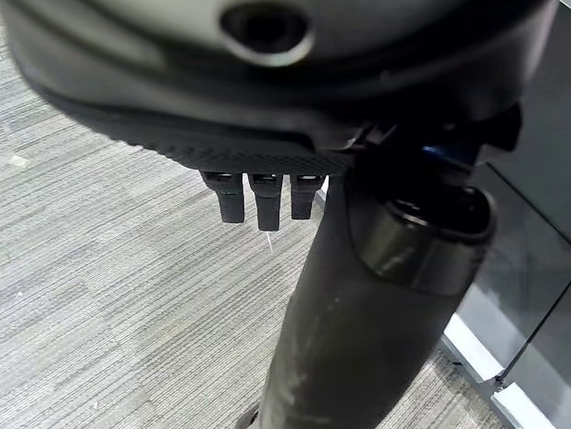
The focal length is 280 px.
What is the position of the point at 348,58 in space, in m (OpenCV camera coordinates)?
(0.010, -0.025, 0.045)

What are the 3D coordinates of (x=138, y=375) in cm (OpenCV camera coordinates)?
(-22.8, 25.1, 43.8)

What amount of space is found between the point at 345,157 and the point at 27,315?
60.7 cm

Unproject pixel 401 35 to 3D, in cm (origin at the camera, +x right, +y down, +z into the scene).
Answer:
(1.8, -2.7, 4.3)

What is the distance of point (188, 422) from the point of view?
0.418 metres

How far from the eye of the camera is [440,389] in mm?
476

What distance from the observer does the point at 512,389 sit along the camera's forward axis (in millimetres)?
366

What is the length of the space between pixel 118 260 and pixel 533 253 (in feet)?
2.322

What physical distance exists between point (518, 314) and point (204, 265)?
1.751ft

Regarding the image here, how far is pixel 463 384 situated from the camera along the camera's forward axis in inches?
18.89

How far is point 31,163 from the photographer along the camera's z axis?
0.570 m

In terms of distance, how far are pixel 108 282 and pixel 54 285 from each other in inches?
3.27

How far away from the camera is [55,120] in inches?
24.30

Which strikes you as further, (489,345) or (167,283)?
(167,283)

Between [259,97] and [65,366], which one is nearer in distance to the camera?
[259,97]

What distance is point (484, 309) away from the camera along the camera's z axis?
0.417 meters

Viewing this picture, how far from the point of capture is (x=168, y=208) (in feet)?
1.834

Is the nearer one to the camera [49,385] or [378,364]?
[378,364]

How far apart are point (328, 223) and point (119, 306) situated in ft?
1.726

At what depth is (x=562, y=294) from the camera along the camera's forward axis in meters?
0.421

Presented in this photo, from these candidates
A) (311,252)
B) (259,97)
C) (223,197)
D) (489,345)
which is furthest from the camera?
(489,345)

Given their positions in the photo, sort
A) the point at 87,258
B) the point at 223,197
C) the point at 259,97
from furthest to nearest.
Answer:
the point at 87,258 > the point at 223,197 > the point at 259,97

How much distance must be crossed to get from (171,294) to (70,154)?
35.9 cm
